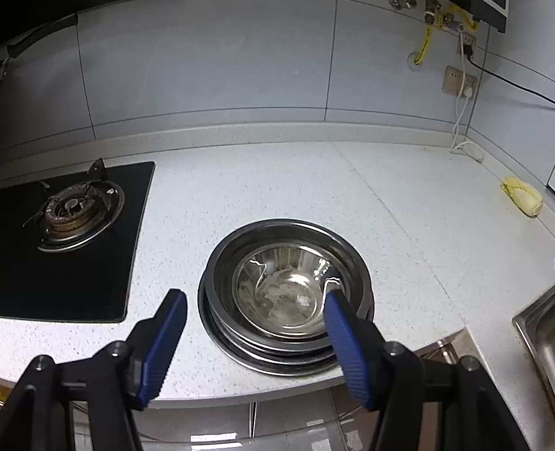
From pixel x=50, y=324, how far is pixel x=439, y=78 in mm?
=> about 1030 mm
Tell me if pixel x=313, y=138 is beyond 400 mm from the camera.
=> yes
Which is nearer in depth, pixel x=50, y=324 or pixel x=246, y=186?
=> pixel x=50, y=324
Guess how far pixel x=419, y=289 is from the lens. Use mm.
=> about 348 mm
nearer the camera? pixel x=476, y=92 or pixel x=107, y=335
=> pixel x=107, y=335
